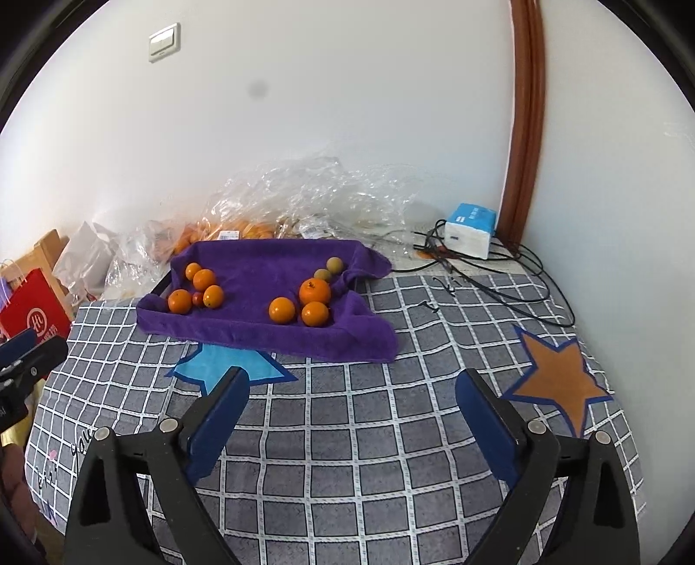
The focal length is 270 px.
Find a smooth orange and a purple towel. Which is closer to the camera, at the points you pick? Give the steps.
Smooth orange: pixel (281, 310), depth ~ 32.4 cm
Purple towel: pixel (256, 271), depth ~ 42.7 cm
Compare the depths: 32.4 < 42.7
Closer: smooth orange
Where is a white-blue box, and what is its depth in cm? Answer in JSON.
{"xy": [469, 228], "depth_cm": 43.7}
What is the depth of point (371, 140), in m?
0.483
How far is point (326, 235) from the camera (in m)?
0.475
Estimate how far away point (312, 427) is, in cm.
23.2
